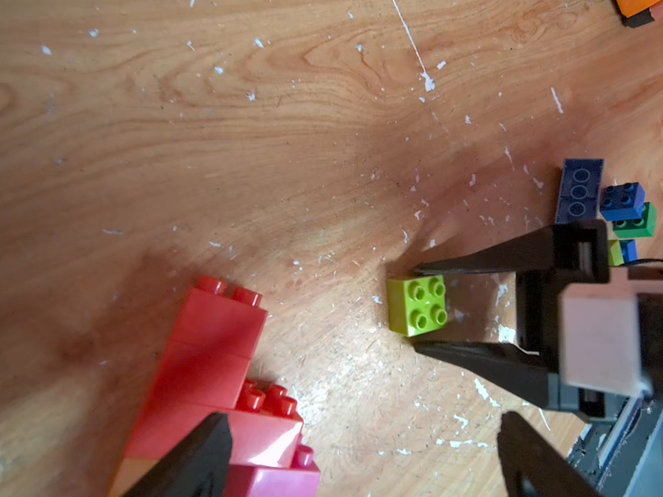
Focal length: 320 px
Could you check if the dark blue brick at (582, 171) is to the left or right of the lime brick at (419, 315) in this image?
right
The lime brick at (419, 315) stays where it is. Does the dark blue brick at (582, 171) need to move up or down in the image to get there?
down
